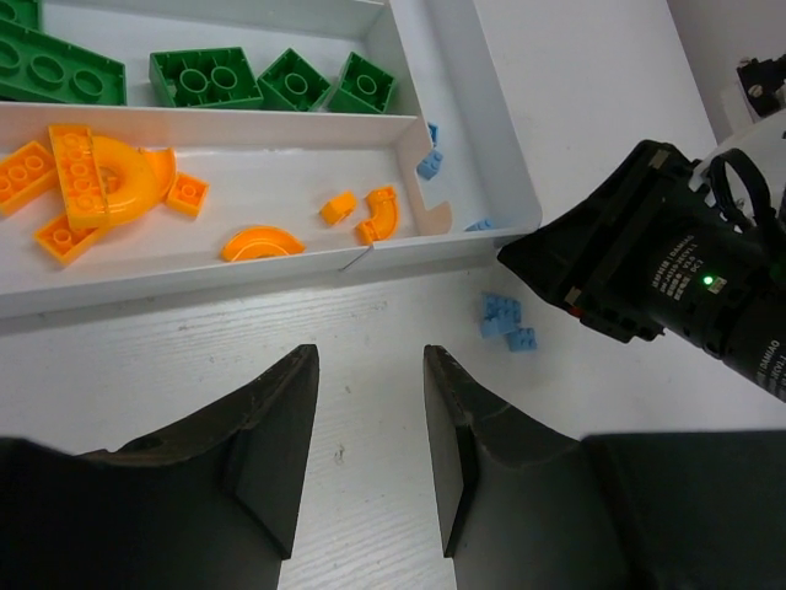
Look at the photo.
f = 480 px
- Say how far the tool tip is from the one-stud pale blue brick at (522, 341). Use a full sentence.
- The distance from the fingertips to the one-stud pale blue brick at (522, 341) is 203 millimeters.
- how much further forward from fingertips to the white tray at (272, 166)
Use a full sentence.
- Measured along the approach axis, the fingertips are short of the white tray by 151 millimeters.
- Which way, and how far, should the hand shift sideways to be centered on the white tray? Use a full sentence.
- The left-right offset of the white tray with respect to the end effector is 64 millimeters left.
